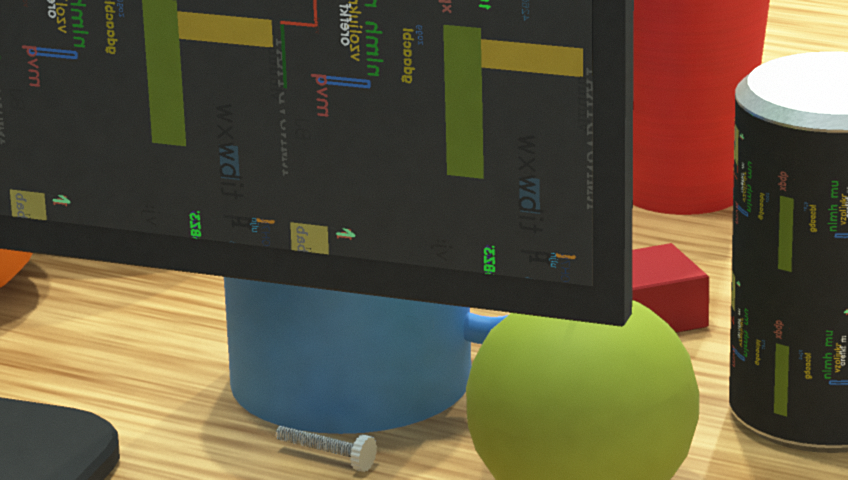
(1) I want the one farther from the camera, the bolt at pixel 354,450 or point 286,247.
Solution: bolt at pixel 354,450
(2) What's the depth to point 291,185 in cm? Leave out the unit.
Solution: 75.9
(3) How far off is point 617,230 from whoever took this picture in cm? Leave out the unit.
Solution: 73.1
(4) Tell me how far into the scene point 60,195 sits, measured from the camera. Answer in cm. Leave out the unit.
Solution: 78.7
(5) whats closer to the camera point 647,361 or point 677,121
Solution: point 647,361
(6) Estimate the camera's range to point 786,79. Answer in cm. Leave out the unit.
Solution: 88.4
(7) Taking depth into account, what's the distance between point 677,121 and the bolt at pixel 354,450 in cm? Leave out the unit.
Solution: 24.7
